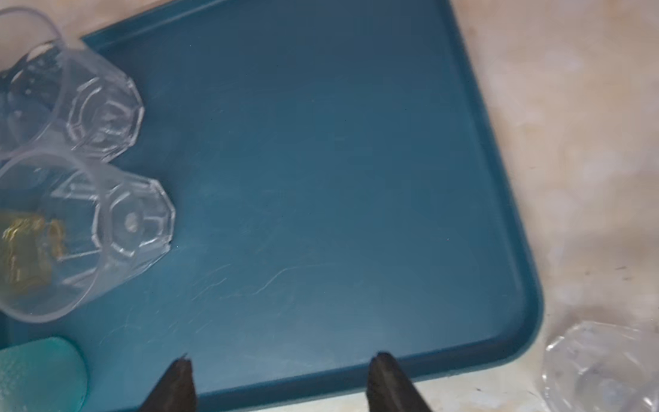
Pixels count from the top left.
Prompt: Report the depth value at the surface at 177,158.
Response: ~288 millimetres

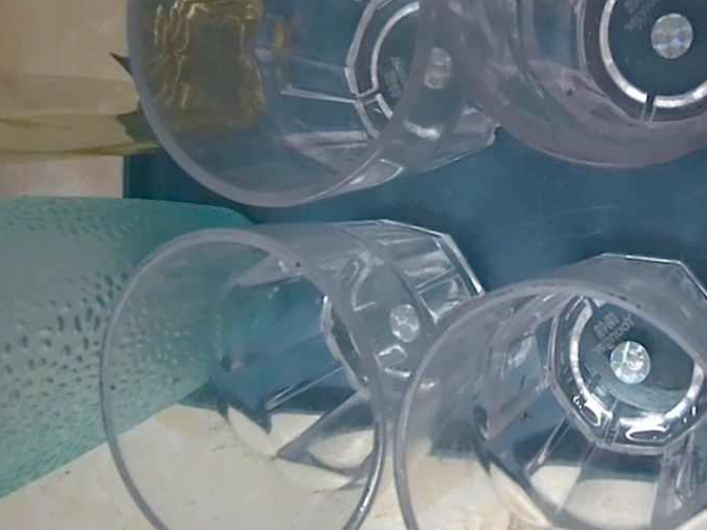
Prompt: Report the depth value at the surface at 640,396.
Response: ~228 millimetres

